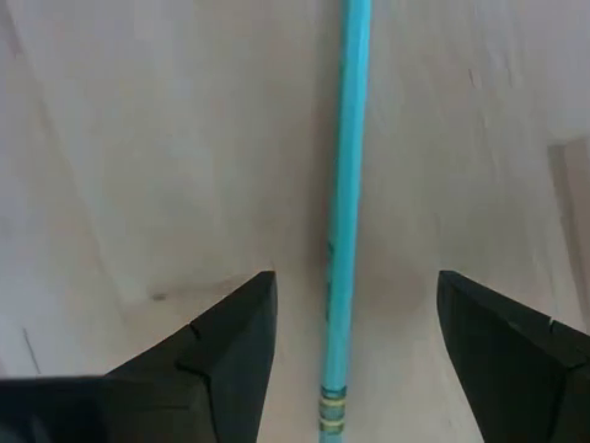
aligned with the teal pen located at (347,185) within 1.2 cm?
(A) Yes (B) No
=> B
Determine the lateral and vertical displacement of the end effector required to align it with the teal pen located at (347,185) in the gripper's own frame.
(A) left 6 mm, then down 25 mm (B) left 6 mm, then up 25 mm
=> B
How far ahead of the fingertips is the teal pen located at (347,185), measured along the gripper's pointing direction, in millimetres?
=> 13 mm
